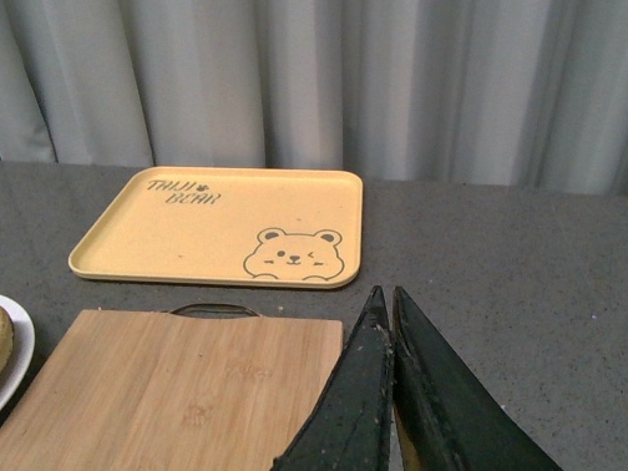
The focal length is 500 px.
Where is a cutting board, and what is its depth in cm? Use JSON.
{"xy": [151, 396], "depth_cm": 37.3}
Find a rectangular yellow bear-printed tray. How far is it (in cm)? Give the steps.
Location: (278, 228)
Opposite edges: (95, 223), (360, 230)
Size in pixels = √((360 - 95)² + (230 - 223)²) = 265 px
Physical size ≈ 31.4 cm
Distance from the camera = focal length × physical size / size in pixels = 500 × 31.4 / 265 = 59.2 cm
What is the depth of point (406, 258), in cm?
54.7
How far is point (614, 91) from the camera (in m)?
0.61
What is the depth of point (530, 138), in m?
0.66
